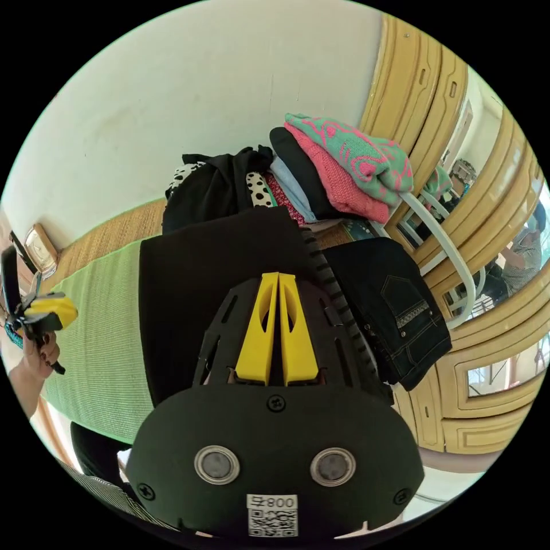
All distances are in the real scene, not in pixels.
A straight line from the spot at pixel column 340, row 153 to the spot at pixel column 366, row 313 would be 294 mm long.
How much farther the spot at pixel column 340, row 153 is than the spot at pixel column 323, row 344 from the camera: 159 mm.
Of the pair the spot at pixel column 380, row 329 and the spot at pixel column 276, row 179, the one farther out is the spot at pixel column 276, row 179.
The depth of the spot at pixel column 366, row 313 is 251 mm.
